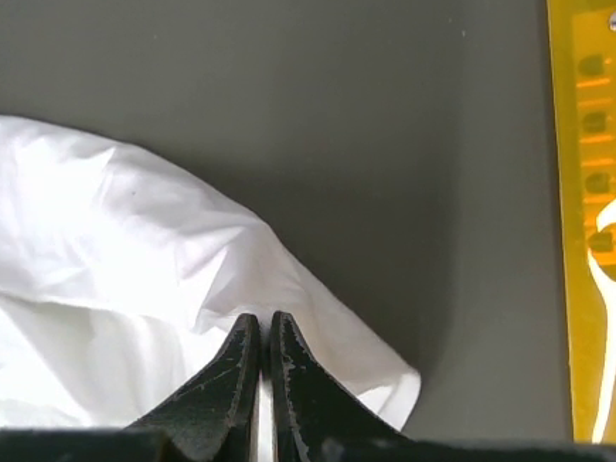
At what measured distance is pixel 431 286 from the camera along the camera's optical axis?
0.885 ft

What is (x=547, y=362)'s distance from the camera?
254 millimetres

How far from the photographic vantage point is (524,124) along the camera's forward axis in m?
0.250

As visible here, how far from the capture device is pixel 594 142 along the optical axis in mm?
227

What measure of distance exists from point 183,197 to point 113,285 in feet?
0.214

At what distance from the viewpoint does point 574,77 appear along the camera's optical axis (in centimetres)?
22.7

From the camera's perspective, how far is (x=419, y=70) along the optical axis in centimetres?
26.4

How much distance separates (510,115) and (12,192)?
0.285 meters

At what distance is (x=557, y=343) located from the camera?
25.2 cm

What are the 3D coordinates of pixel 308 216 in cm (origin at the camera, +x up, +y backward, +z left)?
(0.8, -28.9, 0.0)

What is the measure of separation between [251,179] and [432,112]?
0.099 meters

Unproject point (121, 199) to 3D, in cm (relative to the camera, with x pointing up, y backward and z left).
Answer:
(1.7, -29.0, 9.9)

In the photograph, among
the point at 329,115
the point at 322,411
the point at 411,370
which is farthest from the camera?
the point at 329,115

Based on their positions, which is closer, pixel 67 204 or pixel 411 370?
pixel 411 370

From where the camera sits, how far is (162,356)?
12.04 inches

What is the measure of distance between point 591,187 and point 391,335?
0.368 feet

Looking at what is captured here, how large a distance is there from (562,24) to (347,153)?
10.6cm

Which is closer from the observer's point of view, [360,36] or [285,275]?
[285,275]

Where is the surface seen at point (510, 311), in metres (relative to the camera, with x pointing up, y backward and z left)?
(-0.037, -0.258, -0.093)

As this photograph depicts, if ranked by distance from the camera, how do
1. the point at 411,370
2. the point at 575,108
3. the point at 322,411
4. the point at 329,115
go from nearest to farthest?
the point at 322,411 → the point at 575,108 → the point at 411,370 → the point at 329,115

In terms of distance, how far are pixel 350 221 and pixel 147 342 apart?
0.133m

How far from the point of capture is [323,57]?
10.99 inches
